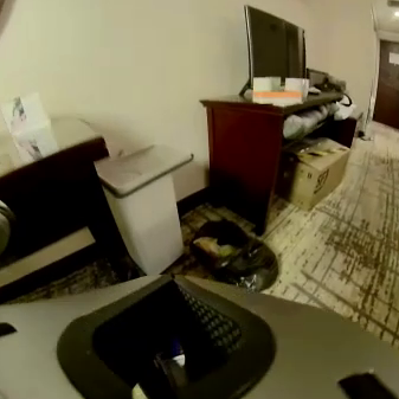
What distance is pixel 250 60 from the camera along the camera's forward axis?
766mm

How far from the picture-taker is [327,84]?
1709 millimetres

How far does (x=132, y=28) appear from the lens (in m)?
0.506

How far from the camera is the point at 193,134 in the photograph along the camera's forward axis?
36.85 inches

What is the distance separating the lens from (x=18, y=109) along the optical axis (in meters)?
0.342

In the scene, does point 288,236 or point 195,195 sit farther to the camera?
point 195,195

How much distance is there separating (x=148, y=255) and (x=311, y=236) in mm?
899

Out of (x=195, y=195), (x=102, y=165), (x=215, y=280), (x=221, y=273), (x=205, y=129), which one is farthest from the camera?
(x=195, y=195)

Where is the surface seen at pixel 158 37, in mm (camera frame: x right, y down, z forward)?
(-159, -708, 586)

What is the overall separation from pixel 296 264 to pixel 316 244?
0.198 metres

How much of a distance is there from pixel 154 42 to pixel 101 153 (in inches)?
29.22

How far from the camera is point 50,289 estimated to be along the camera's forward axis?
699mm

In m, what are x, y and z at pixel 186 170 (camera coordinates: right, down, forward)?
(-0.073, -0.171, 1.019)

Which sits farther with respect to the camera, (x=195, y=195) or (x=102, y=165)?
(x=195, y=195)

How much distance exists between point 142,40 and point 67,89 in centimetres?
37.5

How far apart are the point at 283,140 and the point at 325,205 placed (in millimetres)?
761

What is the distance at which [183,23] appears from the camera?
2.035ft

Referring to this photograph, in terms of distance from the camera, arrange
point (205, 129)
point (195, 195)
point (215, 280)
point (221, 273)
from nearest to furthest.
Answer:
point (221, 273) → point (215, 280) → point (205, 129) → point (195, 195)

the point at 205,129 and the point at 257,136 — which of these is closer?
the point at 257,136

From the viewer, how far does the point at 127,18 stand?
471 mm

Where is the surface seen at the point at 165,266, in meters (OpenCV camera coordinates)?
(-0.164, 0.339, 0.859)

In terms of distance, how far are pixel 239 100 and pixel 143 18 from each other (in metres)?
0.564

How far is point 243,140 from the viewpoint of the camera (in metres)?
0.813
